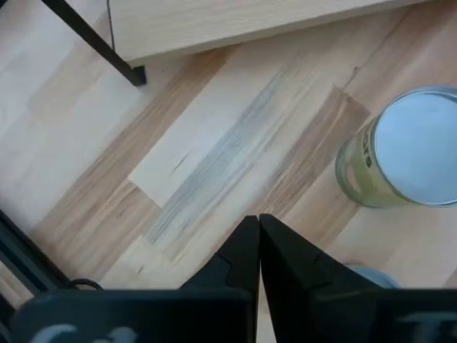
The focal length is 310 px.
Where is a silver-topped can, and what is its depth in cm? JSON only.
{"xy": [423, 157], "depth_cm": 17.0}
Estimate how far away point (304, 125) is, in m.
0.273
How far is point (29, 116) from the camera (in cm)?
30.2
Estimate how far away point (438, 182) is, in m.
0.168
